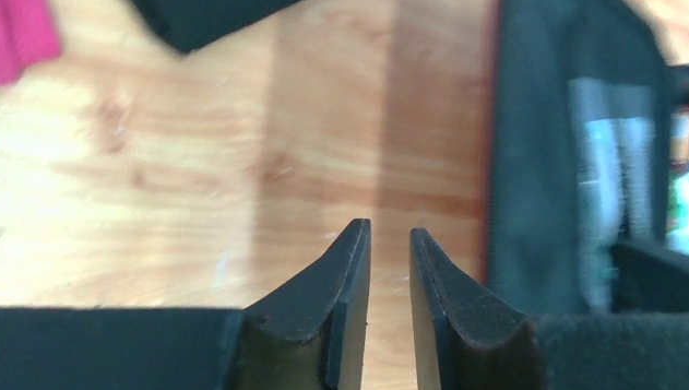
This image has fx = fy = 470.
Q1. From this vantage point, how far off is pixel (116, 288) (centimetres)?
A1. 25.5 centimetres

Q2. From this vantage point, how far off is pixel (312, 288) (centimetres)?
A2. 9.4 centimetres

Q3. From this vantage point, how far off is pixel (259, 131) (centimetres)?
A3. 28.5 centimetres

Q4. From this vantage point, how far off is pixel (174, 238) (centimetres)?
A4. 26.6 centimetres

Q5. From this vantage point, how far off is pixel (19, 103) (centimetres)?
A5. 23.4 centimetres

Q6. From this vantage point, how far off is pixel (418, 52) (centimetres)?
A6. 33.5 centimetres

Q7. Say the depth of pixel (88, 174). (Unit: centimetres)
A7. 24.8 centimetres

